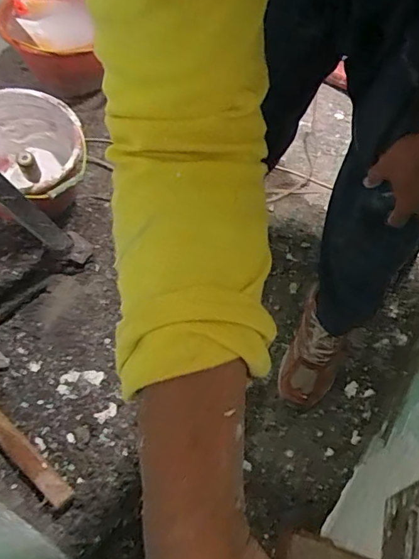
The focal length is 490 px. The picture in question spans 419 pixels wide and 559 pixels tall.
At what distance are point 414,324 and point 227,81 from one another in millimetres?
922

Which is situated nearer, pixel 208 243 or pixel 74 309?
pixel 208 243

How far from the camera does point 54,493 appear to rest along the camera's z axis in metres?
0.898

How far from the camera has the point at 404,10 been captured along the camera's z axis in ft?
1.505

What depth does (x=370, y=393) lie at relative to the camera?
0.986 metres

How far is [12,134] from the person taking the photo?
1146 mm

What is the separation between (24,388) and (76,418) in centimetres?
12.2

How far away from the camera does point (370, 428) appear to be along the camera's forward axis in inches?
37.69

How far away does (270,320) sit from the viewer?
30.3cm

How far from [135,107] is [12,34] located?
1084 millimetres

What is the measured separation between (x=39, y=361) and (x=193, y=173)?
0.856 m

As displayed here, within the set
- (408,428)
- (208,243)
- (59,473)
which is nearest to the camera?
(208,243)

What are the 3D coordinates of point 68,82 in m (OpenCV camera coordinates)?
(-0.342, -0.491, 1.204)

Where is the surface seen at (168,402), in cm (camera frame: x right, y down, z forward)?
(-1.9, 5.9, 24.9)

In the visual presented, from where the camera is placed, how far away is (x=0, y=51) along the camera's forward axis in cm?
142.6

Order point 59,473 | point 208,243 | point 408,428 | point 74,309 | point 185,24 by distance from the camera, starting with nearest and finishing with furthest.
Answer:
point 185,24 < point 208,243 < point 408,428 < point 59,473 < point 74,309

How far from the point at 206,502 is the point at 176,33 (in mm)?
218

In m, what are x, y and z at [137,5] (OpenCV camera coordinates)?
(-0.032, -0.127, 0.219)

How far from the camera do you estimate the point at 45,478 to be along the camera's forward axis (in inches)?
35.84

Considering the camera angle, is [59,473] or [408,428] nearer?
[408,428]

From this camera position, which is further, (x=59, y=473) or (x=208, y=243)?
(x=59, y=473)

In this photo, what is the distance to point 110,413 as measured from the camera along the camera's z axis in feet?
3.255

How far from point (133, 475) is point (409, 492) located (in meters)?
0.729
